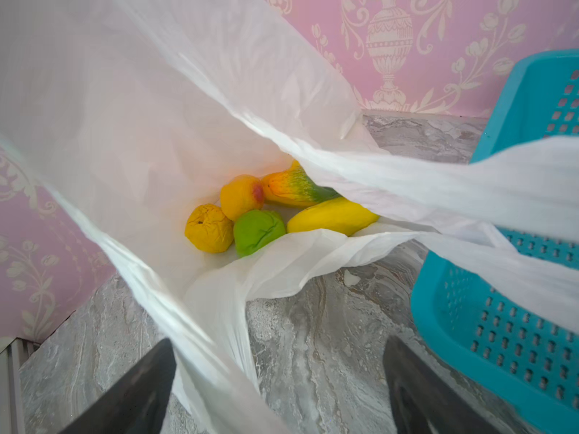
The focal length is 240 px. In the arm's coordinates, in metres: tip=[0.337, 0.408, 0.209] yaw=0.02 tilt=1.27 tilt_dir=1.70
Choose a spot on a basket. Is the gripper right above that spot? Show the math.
Basket: pixel (529, 357)
Where the gripper would land: (344, 418)
Gap right in the picture ≈ 0.163 m
Gap up in the picture ≈ 0.030 m
Picture right, in the arm's axes = (cos(yaw), sin(yaw)) = (cos(0.02), sin(0.02)) = (1.000, 0.020)
Picture up, in the arm's axes = (-sin(yaw), cos(yaw)) = (-0.020, 1.000)
Move = gap right · picture right + gap up · picture up = 0.163 · (1.000, 0.020) + 0.030 · (-0.020, 1.000) = (0.162, 0.033) m
New position = tip + move = (0.337, 0.408) + (0.162, 0.033) = (0.499, 0.441) m
Distance to move = √(0.162² + 0.033²) = 0.165 m
Lined up (within 0.02 m)? 0.165 ≥ 0.02, so no
